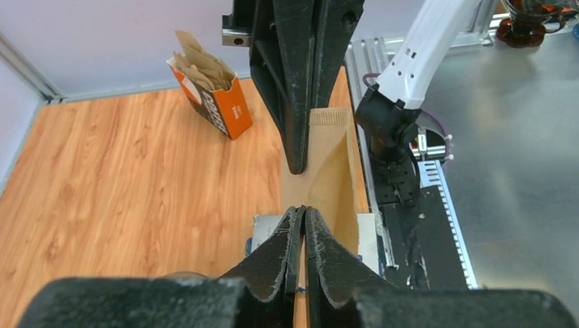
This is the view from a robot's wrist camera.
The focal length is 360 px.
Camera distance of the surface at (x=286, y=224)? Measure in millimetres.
120 mm.

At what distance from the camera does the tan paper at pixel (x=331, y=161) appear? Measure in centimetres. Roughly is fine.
18 cm.

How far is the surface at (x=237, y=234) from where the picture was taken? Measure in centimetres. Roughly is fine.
59 cm.

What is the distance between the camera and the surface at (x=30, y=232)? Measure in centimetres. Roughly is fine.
66 cm.

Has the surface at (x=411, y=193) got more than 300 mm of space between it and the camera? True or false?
True.

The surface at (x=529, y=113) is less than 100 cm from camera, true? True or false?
True.

